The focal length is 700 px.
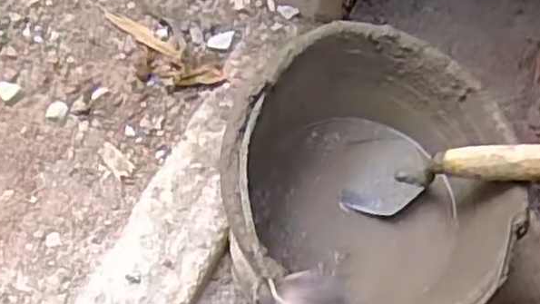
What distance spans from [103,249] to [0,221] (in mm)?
133

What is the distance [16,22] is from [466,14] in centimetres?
58.9

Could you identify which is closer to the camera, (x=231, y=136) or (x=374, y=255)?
(x=231, y=136)

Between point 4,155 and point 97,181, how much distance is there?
0.121 m

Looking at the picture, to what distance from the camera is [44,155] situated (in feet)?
2.737

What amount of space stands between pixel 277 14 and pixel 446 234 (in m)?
0.383

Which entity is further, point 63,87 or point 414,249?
point 63,87

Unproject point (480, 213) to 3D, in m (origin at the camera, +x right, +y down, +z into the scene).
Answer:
(0.194, 0.057, 0.643)

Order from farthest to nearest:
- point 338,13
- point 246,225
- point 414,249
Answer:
point 338,13, point 414,249, point 246,225

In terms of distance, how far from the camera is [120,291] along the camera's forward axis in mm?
710

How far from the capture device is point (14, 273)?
0.748 m

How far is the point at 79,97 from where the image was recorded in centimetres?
88.1

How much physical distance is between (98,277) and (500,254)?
40.3 cm

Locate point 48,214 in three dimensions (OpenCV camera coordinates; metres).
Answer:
(-0.252, 0.071, 0.789)

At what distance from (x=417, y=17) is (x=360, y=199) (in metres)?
0.288

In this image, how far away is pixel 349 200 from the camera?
2.302 ft

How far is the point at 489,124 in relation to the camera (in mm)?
704

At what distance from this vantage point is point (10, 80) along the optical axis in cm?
89.0

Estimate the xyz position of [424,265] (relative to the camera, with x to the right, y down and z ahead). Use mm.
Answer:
(146, 107, 658)

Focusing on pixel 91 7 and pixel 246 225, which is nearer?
pixel 246 225

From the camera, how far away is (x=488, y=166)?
615 mm

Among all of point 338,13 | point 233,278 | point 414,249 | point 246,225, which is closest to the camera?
point 246,225

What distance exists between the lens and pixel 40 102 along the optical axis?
2.870 feet
